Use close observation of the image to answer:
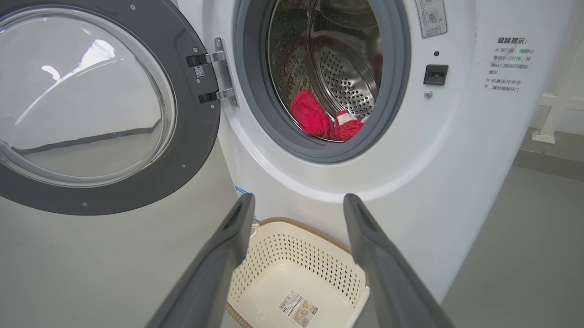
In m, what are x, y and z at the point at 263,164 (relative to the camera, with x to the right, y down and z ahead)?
(-0.066, -0.044, 0.522)

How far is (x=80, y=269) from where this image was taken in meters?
0.673

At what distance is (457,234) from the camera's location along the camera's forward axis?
0.293m

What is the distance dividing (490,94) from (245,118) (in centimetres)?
42.3

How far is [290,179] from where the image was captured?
49.7 centimetres

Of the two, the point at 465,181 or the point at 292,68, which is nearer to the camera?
the point at 465,181

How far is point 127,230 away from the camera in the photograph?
2.639 feet

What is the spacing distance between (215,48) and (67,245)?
88.3 cm

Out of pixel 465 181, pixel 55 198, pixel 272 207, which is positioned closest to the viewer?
pixel 465 181

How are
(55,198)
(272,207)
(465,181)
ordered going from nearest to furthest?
(465,181) → (55,198) → (272,207)

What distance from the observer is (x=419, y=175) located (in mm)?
287

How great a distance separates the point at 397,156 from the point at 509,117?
0.127 metres

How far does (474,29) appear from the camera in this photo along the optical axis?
7.52 inches

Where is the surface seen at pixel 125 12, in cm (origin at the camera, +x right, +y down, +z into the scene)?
(-26.2, -27.0, 33.6)

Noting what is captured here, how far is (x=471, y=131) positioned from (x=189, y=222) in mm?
809

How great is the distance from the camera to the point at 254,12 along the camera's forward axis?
1.218ft

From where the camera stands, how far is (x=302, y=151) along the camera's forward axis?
43.7 cm

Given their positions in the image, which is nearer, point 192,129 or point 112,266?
point 192,129

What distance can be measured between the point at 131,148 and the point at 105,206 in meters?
0.133

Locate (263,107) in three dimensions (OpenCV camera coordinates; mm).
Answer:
(-60, -160, 468)

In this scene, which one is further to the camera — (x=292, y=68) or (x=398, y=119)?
(x=292, y=68)

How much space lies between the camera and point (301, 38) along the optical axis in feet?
2.150

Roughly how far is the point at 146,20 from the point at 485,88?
48.2cm
